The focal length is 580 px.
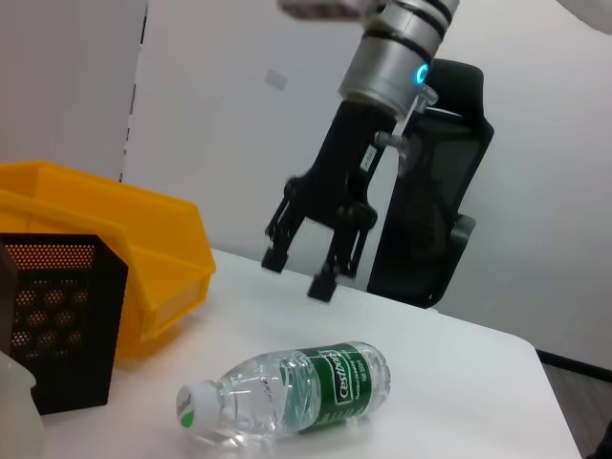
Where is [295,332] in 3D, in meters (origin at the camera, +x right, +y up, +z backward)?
(-0.003, -0.110, -0.635)

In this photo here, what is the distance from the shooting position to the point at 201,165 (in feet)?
2.83

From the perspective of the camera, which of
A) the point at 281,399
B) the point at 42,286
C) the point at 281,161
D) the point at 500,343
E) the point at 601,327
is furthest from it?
the point at 601,327

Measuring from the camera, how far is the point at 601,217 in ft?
8.17

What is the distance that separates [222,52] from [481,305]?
214.5 centimetres

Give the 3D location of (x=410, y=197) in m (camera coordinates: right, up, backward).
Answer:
(0.433, 0.133, -2.260)

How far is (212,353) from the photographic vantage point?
546 mm

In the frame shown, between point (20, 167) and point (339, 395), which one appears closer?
point (339, 395)

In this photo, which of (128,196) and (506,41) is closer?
(128,196)

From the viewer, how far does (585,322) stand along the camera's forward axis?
8.598 ft

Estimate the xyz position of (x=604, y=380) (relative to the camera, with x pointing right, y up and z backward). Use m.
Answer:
(1.398, -0.680, -2.689)

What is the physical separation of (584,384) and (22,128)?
2651 mm

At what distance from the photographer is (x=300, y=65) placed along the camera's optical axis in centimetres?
81.5

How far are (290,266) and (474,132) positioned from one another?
1.57 m

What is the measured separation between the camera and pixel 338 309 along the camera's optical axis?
731 mm

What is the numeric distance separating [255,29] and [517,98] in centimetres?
189.4

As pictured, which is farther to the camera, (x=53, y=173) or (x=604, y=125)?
(x=604, y=125)

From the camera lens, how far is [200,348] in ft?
1.80

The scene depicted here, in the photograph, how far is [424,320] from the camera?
762 millimetres

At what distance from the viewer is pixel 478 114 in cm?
220.9

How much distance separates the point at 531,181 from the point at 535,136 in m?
0.19

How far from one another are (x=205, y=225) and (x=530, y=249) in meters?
2.05

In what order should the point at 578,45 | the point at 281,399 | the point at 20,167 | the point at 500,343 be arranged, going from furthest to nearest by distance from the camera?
1. the point at 578,45
2. the point at 500,343
3. the point at 20,167
4. the point at 281,399
